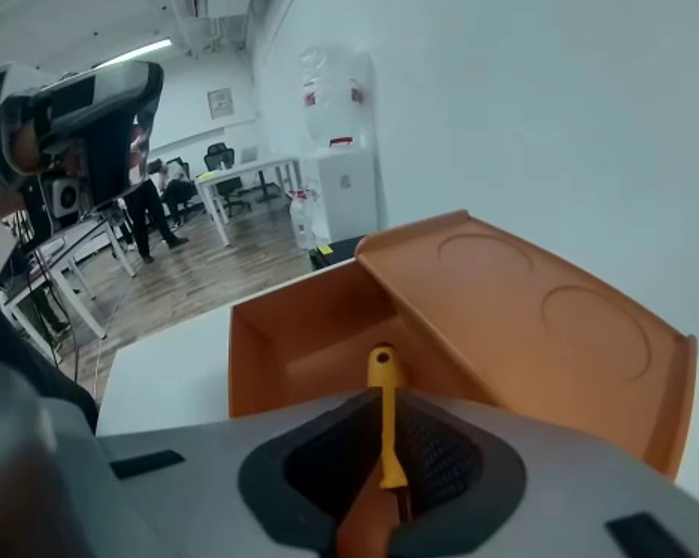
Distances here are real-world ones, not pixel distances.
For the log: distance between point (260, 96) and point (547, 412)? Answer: About 4.476m.
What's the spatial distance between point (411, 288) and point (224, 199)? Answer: About 3.952m.
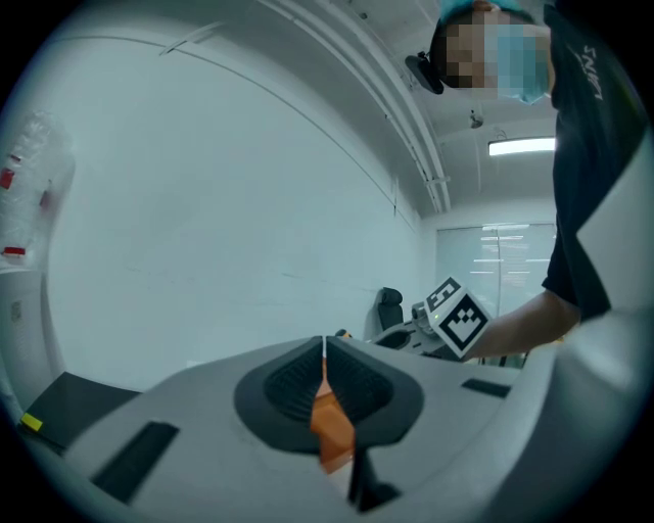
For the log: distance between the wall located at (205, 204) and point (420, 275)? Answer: About 3.123m.
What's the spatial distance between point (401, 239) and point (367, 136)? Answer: About 1.358m.
